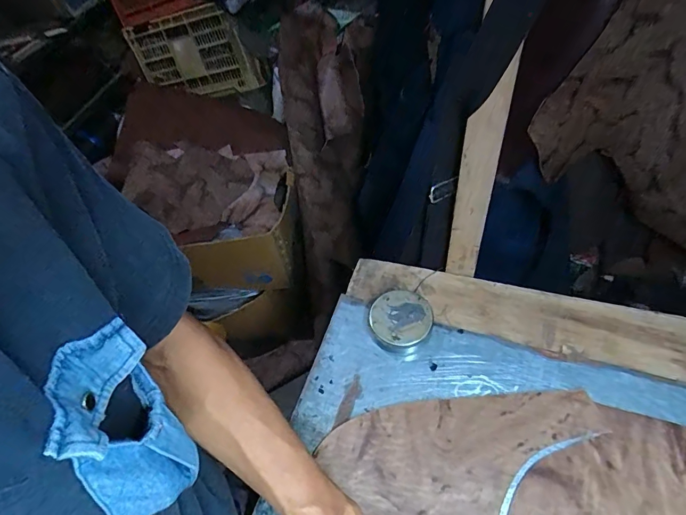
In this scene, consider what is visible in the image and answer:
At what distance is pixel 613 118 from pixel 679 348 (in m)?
0.78

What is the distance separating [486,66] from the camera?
94.5 cm

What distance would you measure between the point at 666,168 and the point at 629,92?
0.27 m

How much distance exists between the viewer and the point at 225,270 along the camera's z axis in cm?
134.8

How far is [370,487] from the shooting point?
1.299ft

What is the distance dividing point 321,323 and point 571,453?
1107 millimetres

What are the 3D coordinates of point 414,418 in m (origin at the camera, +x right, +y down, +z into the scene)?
(0.076, 0.171, 0.434)

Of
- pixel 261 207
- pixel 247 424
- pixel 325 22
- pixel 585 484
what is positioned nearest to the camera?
pixel 247 424

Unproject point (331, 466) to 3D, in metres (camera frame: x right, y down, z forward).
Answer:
(-0.011, 0.209, 0.408)

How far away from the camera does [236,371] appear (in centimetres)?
36.2

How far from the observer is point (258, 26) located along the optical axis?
4.443 feet

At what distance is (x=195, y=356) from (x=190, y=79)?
58.90 inches

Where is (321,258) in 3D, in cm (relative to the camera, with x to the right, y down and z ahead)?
(-7.5, 0.5, 141.0)

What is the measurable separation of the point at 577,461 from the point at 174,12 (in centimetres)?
166.2

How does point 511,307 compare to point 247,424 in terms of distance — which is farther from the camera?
point 511,307

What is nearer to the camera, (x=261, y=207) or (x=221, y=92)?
(x=261, y=207)

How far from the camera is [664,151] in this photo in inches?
41.85

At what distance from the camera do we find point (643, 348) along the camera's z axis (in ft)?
1.53

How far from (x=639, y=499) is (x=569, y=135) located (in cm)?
85.7

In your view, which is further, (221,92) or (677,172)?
(221,92)

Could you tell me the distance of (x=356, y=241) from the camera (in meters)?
1.37

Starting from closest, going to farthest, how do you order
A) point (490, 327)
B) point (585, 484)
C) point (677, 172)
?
point (585, 484)
point (490, 327)
point (677, 172)

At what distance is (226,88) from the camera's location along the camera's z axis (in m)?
1.55
